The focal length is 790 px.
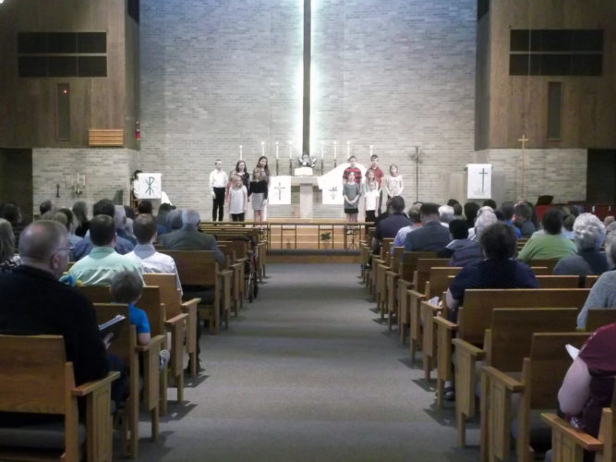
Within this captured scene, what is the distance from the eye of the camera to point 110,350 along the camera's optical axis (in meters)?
4.04

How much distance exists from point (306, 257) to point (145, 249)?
8975 mm

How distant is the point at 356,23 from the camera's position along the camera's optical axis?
19.4m

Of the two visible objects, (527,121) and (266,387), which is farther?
(527,121)

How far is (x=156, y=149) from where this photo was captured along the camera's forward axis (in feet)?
64.1

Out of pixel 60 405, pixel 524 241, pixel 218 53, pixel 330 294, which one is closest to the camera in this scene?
pixel 60 405

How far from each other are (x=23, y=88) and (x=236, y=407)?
1482 centimetres

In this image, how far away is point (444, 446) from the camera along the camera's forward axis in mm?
4398

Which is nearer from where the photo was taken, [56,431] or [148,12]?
[56,431]

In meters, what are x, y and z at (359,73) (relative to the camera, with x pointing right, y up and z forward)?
(1.27, 3.86, 19.47)

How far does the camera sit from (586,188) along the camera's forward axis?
18.9 meters

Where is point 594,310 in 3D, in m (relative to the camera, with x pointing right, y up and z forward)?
(1.31, -0.36, 3.61)

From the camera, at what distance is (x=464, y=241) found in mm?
6401

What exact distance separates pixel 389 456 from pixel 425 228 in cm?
379

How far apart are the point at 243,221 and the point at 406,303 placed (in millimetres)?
8960

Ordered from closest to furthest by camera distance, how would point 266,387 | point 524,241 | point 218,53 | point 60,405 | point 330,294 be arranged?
point 60,405 < point 266,387 < point 524,241 < point 330,294 < point 218,53

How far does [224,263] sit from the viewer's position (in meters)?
8.21

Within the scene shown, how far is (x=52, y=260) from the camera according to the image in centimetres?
320

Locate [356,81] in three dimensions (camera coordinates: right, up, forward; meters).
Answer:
(1.20, 3.66, 19.50)

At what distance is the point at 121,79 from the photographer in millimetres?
17625

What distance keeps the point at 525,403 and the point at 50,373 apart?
6.41ft

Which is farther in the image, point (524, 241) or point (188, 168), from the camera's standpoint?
point (188, 168)

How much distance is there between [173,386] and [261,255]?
21.5ft
